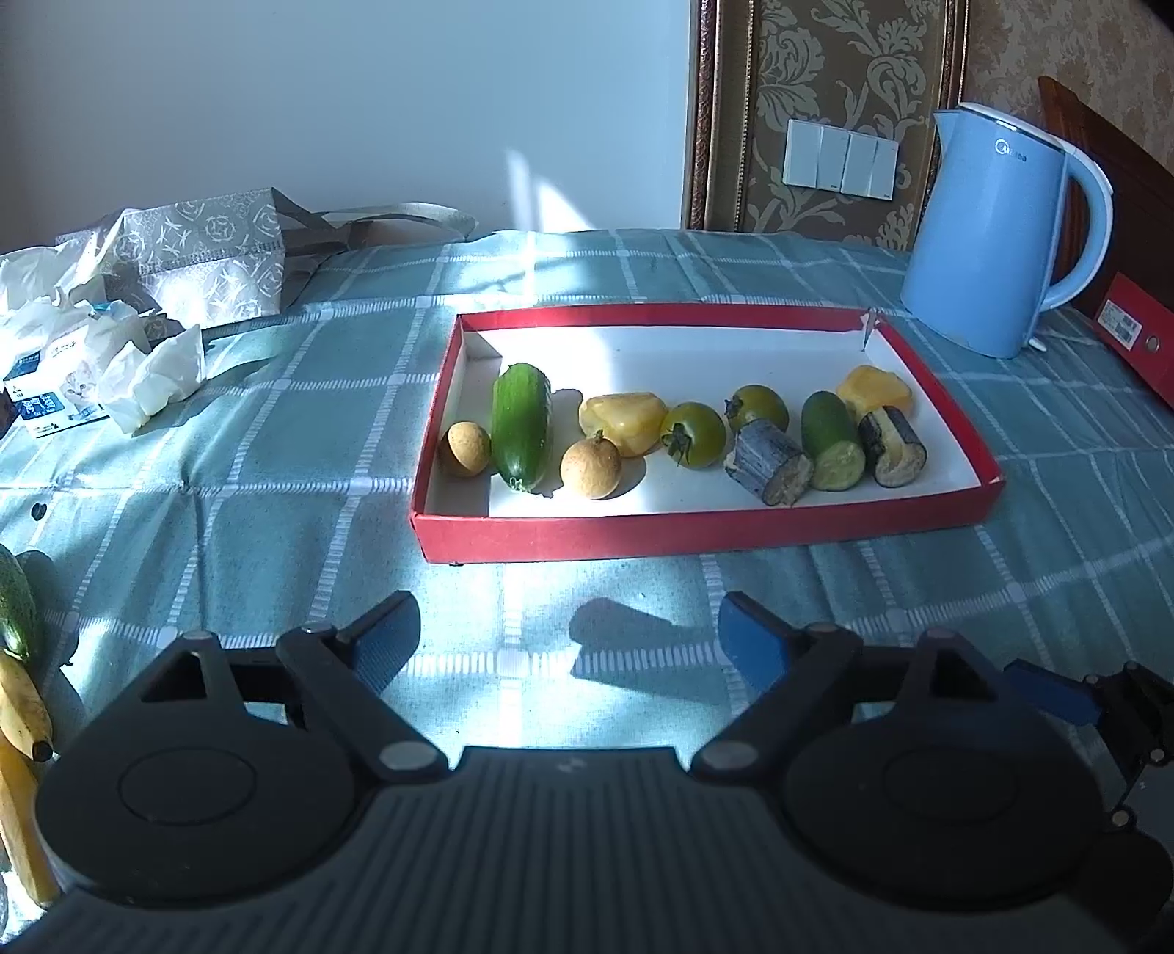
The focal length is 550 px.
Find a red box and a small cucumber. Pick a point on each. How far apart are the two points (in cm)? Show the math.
Red box: at (662, 518), depth ≈ 22.5 cm
Small cucumber: at (519, 425), depth ≈ 27.0 cm
Gap in the image plane ≈ 7.5 cm
Depth gap = 27.0 - 22.5 = 4.5 cm
Total distance = √(gap in the image plane² + depth gap²) = √(7.5² + 4.5²) = 8.7 cm
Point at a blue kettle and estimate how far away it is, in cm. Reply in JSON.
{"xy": [988, 236], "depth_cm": 34.9}
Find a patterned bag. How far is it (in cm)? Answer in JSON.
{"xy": [226, 260], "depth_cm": 40.2}
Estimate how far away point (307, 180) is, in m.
0.617
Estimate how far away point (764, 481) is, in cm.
24.9
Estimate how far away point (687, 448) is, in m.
0.265
